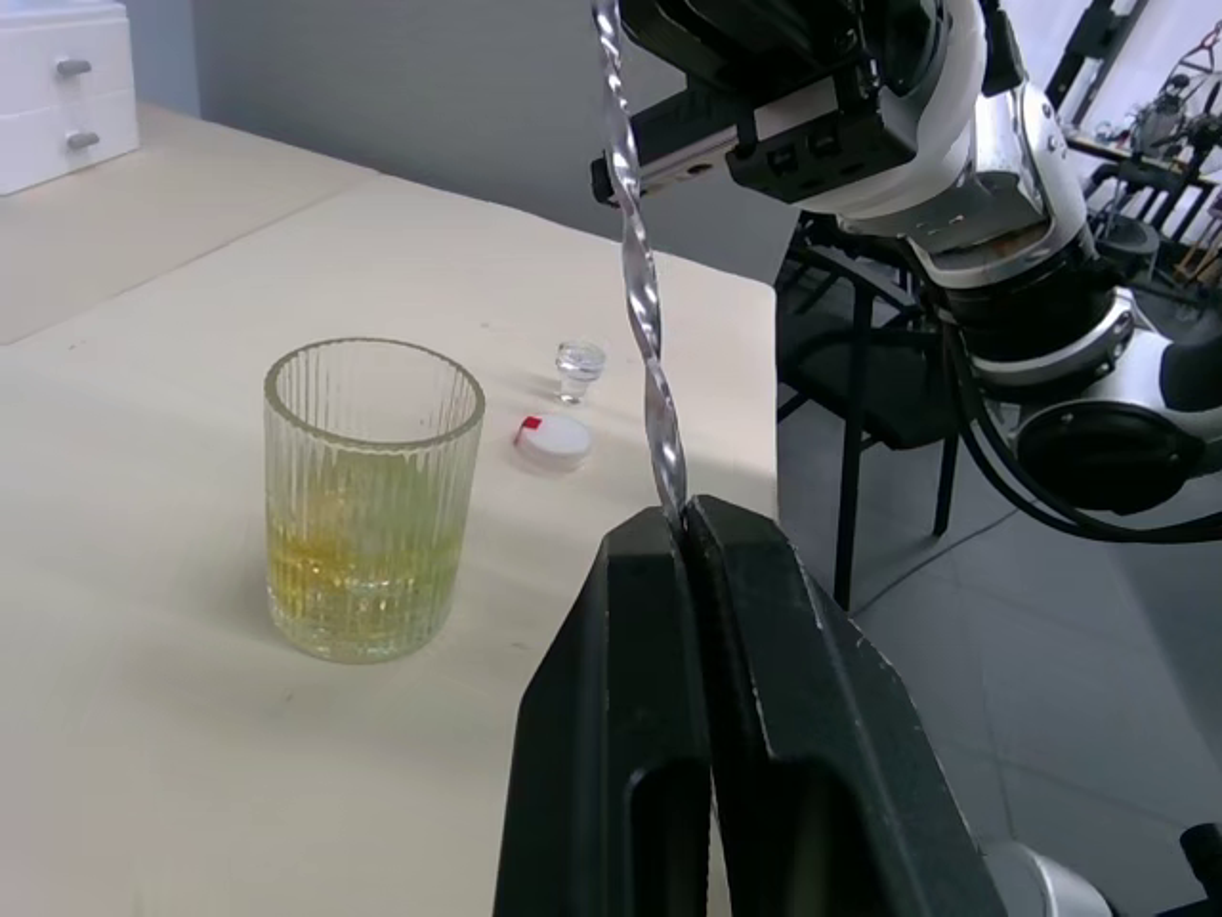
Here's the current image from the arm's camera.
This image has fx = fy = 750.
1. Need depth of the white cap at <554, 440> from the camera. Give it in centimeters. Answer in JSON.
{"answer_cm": 40.4}
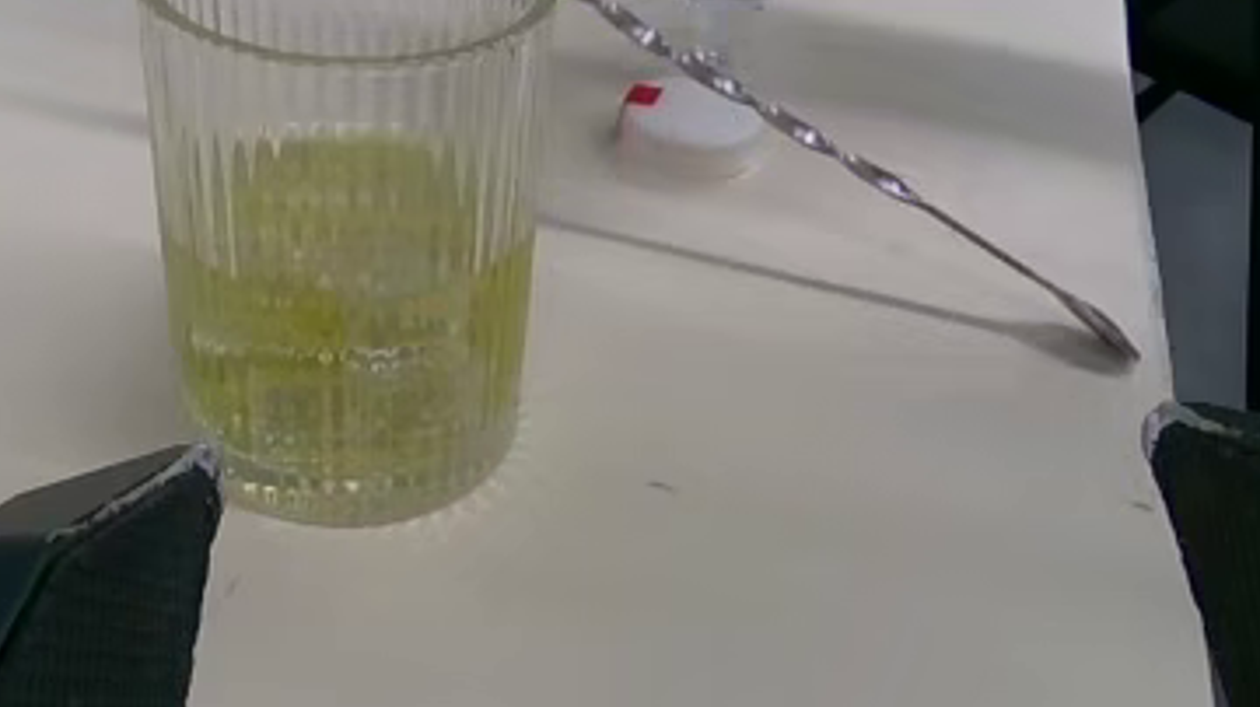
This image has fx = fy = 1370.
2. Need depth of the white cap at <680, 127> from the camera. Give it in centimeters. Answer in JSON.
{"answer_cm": 37.7}
